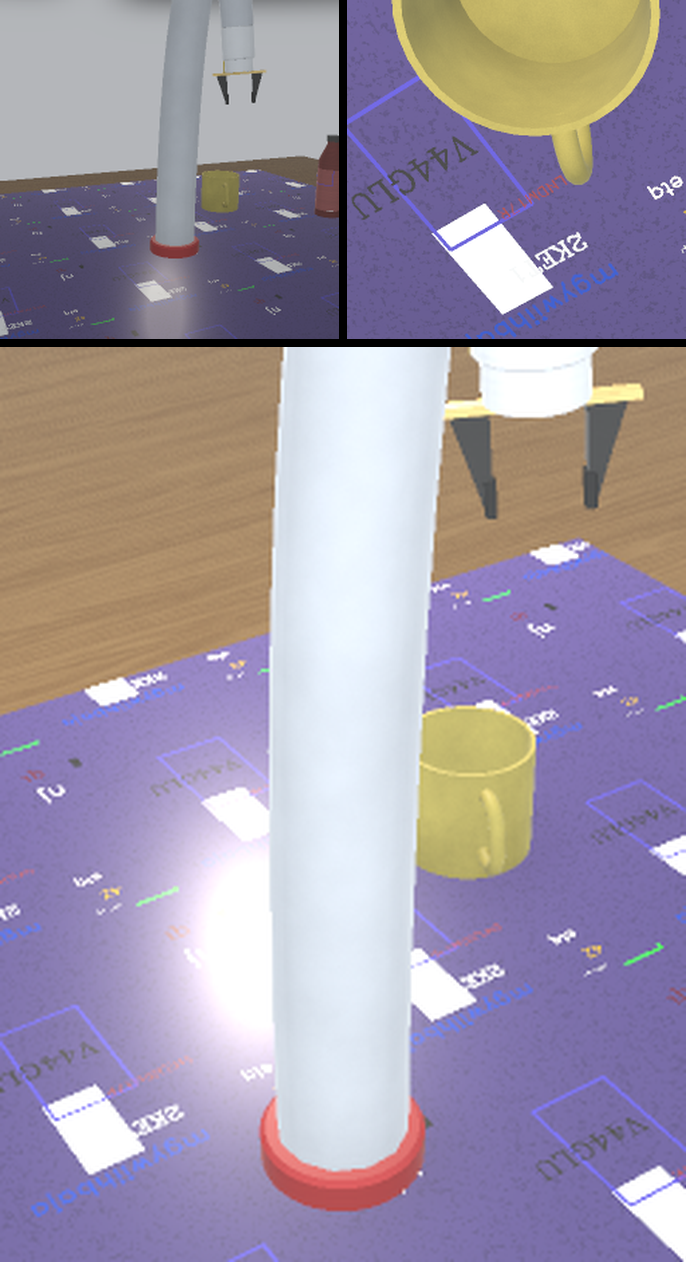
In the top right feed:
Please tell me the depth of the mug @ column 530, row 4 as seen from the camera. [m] about 0.323m
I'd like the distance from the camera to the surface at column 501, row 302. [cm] about 40.2cm
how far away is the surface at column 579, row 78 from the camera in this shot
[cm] about 30.5cm
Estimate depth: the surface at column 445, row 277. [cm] about 39.9cm
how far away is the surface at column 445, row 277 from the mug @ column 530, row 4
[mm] about 158mm
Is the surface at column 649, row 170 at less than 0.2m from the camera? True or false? false
